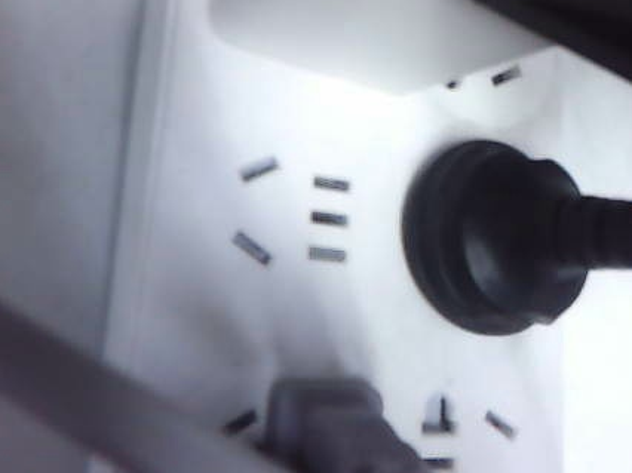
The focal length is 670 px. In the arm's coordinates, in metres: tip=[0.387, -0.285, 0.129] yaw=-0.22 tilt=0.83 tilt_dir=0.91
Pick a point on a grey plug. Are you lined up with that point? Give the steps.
Grey plug: at (341, 445)
Where the gripper would land, going straight down: (221, 437)
Error right in the picture ~ 0.012 m
Error up in the picture ~ 0.000 m
Picture right, in the arm's axes = (cos(yaw), sin(yaw)) = (cos(-0.22), sin(-0.22)) = (0.976, -0.218)
Picture up, in the arm's axes = (-sin(yaw), cos(yaw)) = (0.218, 0.976)
Move = error right * picture right + error up * picture up = 0.012 * (0.976, -0.218) + 0.000 * (0.218, 0.976) = (0.012, -0.003) m
Goal = tip + move = (0.387, -0.285) + (0.012, -0.003) = (0.399, -0.288) m
Distance to move = sqrt(0.012**2 + (-0.003)**2) = 0.012 m
Lined up (within 0.02 m)? 0.012 < 0.02, so yes
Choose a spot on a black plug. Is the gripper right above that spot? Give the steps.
Black plug: at (497, 240)
Where the gripper would land, going straight down: (221, 437)
Error right in the picture ~ 0.043 m
Error up in the picture ~ 0.032 m
Picture right, in the arm's axes = (cos(yaw), sin(yaw)) = (cos(-0.22), sin(-0.22)) = (0.976, -0.218)
Picture up, in the arm's axes = (-sin(yaw), cos(yaw)) = (0.218, 0.976)
Move = error right * picture right + error up * picture up = 0.043 * (0.976, -0.218) + 0.032 * (0.218, 0.976) = (0.049, 0.022) m
Goal = tip + move = (0.387, -0.285) + (0.049, 0.022) = (0.436, -0.263) m
Distance to move = sqrt(0.049**2 + 0.022**2) = 0.054 m
Lined up (within 0.02 m)? 0.054 >= 0.02, so no
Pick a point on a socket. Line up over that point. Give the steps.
Socket: at (328, 220)
Where the gripper would land, going straight down: (221, 437)
Error right in the picture ~ 0.017 m
Error up in the picture ~ 0.035 m
Picture right, in the arm's axes = (cos(yaw), sin(yaw)) = (cos(-0.22), sin(-0.22)) = (0.976, -0.218)
Picture up, in the arm's axes = (-sin(yaw), cos(yaw)) = (0.218, 0.976)
Move = error right * picture right + error up * picture up = 0.017 * (0.976, -0.218) + 0.035 * (0.218, 0.976) = (0.024, 0.030) m
Goal = tip + move = (0.387, -0.285) + (0.024, 0.030) = (0.411, -0.255) m
Distance to move = sqrt(0.024**2 + 0.030**2) = 0.038 m
Lined up already (within 0.02 m)? 0.038 >= 0.02, so no
